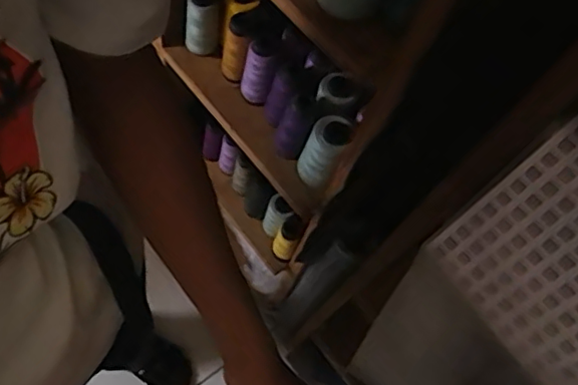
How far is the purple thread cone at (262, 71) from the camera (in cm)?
77.6
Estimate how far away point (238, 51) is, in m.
0.77
